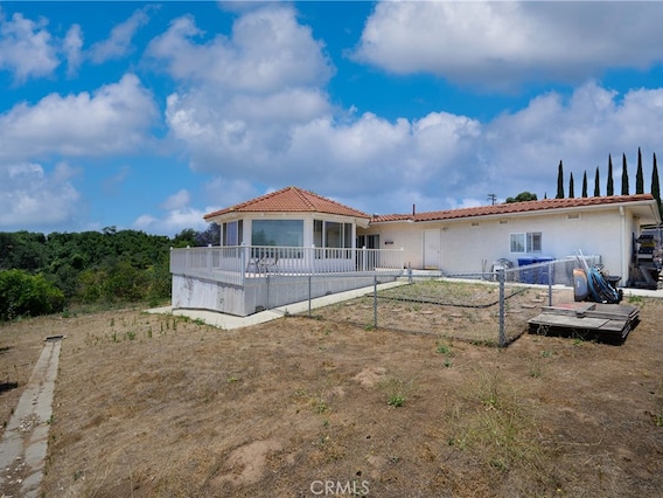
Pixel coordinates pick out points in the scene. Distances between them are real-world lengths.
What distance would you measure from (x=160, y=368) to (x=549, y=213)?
1444 centimetres

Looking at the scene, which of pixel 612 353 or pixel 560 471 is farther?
pixel 612 353

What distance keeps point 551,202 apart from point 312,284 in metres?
10.1

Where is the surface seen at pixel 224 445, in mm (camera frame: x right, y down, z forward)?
(-1074, 1981, 4074)

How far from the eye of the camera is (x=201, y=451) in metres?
4.01

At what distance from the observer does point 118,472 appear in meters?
3.83

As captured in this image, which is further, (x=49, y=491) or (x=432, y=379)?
(x=432, y=379)

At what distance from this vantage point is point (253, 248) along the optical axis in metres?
13.3

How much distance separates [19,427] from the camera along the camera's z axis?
5.51 metres

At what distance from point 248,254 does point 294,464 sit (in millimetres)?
9214

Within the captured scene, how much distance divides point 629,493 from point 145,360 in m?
7.86

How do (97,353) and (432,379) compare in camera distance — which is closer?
(432,379)

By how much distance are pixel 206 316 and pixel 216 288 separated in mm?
1016

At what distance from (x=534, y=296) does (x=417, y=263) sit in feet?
27.1

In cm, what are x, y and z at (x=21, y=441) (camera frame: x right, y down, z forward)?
(-381, 236, 502)

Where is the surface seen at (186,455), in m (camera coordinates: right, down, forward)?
(-1.43, 2.02, 3.98)

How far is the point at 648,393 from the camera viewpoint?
4661 mm

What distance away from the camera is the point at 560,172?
48.3m

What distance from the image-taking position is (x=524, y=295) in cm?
1240

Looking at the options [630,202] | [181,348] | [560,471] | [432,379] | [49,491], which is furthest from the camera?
[630,202]

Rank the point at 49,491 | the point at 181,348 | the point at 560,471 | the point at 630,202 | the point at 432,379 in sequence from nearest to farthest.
the point at 560,471 → the point at 49,491 → the point at 432,379 → the point at 181,348 → the point at 630,202

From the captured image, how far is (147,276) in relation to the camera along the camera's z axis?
95.0 feet

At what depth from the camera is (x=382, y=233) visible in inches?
848
